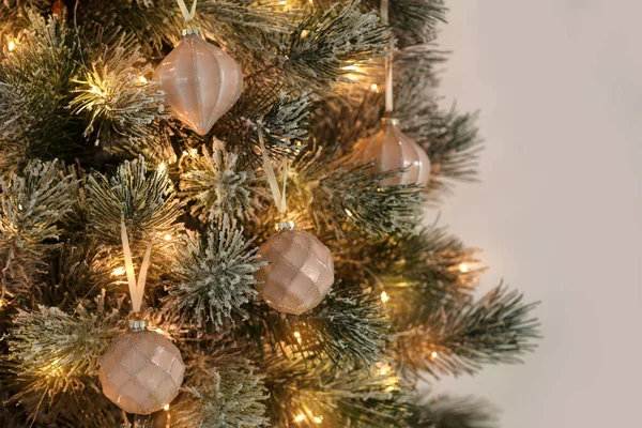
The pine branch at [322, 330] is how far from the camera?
105.4 centimeters.
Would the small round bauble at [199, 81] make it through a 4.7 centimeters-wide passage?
No.
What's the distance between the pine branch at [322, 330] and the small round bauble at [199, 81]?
26.8 centimeters.
